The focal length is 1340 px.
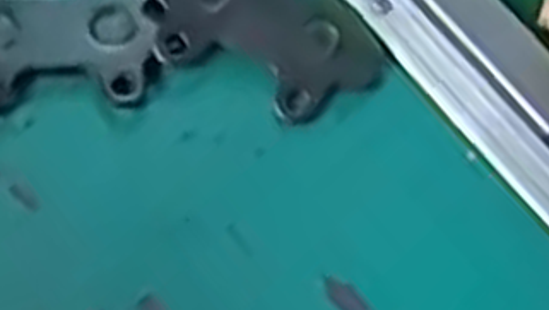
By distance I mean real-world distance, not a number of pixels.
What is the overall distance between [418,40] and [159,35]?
7.9 centimetres

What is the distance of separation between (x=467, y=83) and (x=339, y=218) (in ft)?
0.197

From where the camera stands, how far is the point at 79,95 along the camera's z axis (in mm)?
396

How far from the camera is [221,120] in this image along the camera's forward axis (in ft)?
1.309

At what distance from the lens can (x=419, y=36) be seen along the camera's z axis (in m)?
0.413

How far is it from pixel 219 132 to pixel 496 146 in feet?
0.271

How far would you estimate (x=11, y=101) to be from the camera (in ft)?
1.290

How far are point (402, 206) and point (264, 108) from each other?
5.0 centimetres

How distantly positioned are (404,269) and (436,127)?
46 millimetres

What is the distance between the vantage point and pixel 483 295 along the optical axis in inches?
14.95

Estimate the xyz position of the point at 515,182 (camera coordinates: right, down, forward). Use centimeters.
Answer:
(7.1, 0.8, 39.5)

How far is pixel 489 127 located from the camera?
403 mm

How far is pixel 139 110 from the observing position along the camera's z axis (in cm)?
39.7

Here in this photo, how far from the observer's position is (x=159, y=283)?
37.7cm

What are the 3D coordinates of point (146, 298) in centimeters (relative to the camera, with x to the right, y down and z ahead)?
(-3.6, 4.0, 37.5)

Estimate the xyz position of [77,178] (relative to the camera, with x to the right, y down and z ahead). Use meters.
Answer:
(-0.057, 0.007, 0.389)

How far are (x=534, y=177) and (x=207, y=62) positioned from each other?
103 mm

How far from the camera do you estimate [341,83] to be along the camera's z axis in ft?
1.328
